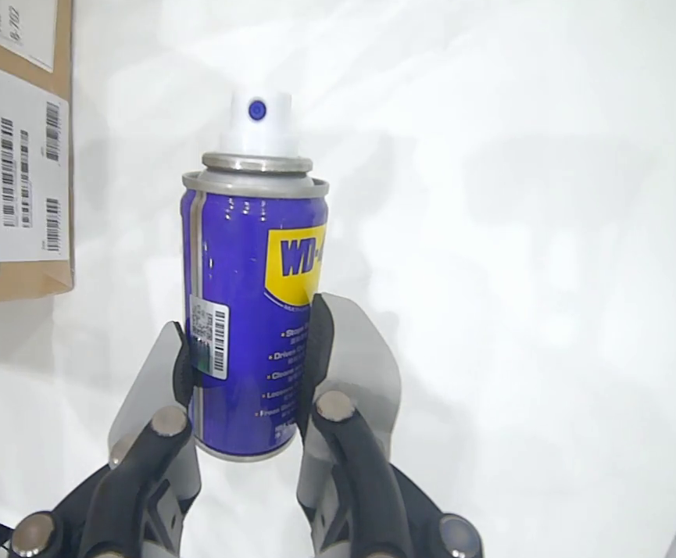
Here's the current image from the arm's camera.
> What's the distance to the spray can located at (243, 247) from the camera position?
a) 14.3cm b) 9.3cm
b) 9.3cm
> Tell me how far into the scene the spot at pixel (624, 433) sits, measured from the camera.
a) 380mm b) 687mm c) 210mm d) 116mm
c) 210mm
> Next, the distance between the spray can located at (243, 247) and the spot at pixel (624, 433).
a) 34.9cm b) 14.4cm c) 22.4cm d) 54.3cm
c) 22.4cm
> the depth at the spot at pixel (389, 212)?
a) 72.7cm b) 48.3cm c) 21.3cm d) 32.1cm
c) 21.3cm
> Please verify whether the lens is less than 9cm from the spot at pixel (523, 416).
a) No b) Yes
a) No
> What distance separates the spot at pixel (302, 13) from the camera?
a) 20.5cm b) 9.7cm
a) 20.5cm
